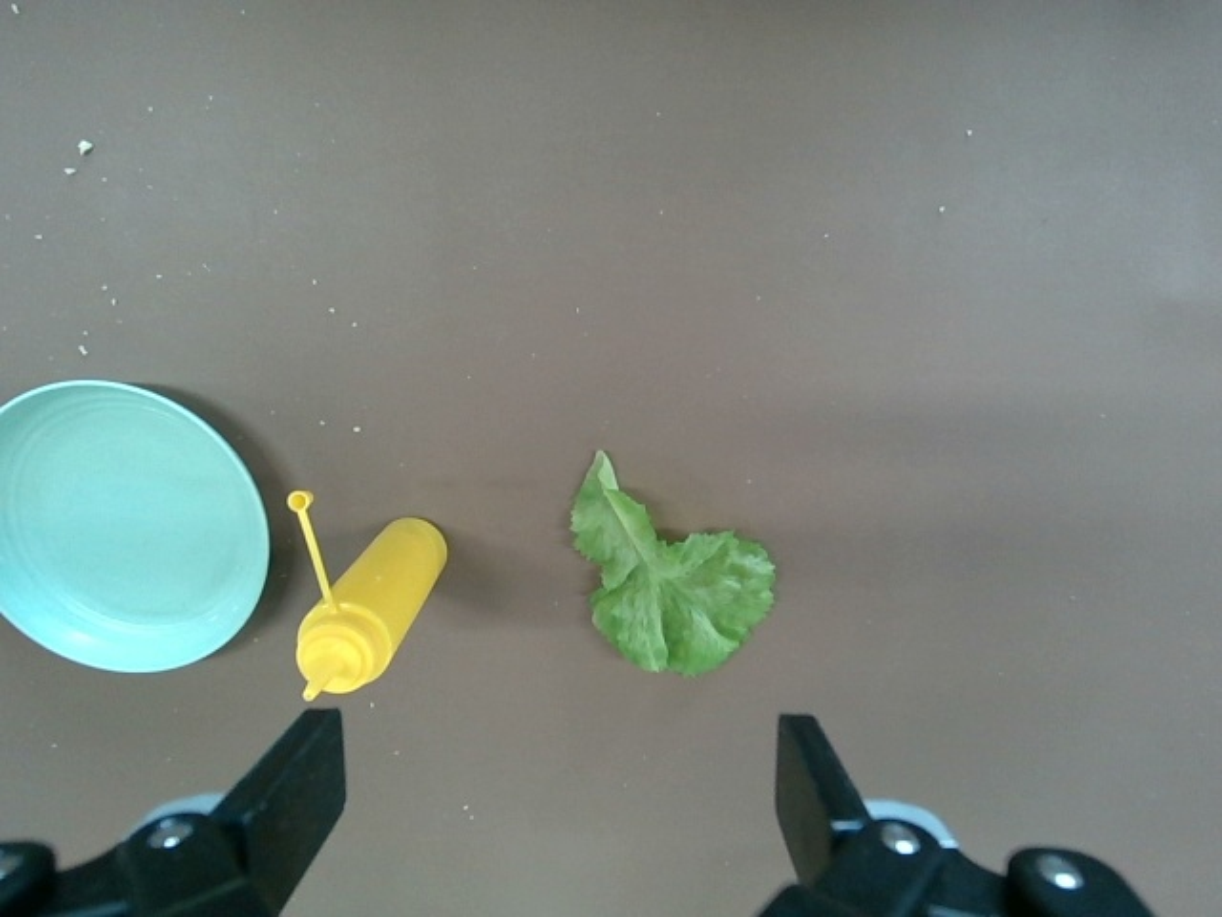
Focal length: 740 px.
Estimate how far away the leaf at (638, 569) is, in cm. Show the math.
Physical size ~ 14.3 cm
Endpoints: (573, 531), (749, 634)
Apparent size = sqrt((749 - 573)**2 + (634 - 531)**2) = 204 px
Distance from the camera = focal length * physical size / apparent size = 740 * 14.3 / 204 = 51.9 cm
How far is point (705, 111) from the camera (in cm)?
43.9
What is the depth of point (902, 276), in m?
0.462
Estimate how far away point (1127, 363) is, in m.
0.476
